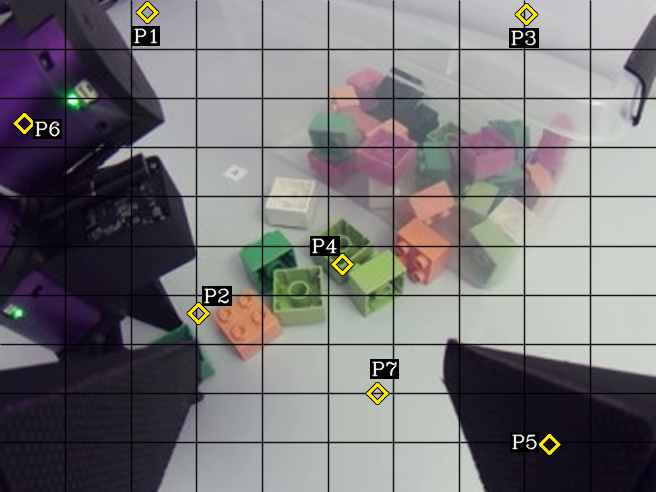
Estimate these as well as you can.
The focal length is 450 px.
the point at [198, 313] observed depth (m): 0.299
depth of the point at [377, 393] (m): 0.257
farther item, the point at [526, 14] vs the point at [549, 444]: point at [526, 14]
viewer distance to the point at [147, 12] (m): 0.658
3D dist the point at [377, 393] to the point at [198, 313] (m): 0.134
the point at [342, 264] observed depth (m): 0.287
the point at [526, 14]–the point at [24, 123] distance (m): 0.326
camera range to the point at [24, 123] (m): 0.121
